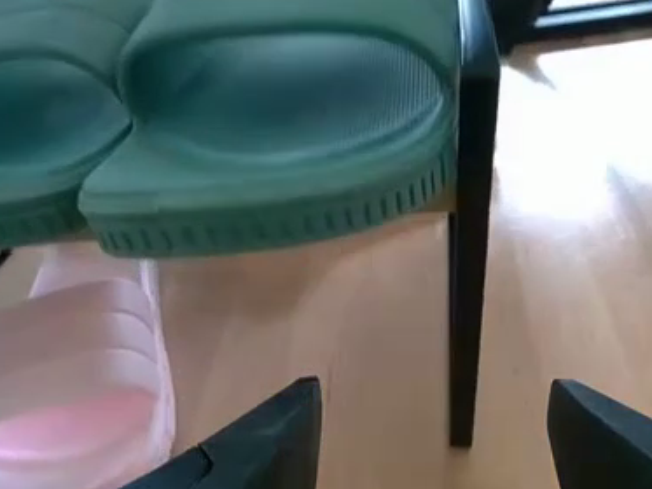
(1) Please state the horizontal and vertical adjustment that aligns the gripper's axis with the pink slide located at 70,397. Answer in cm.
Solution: Left by 17.3 cm / down by 8.5 cm.
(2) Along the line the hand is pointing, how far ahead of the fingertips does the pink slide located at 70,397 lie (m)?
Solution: 0.158 m.
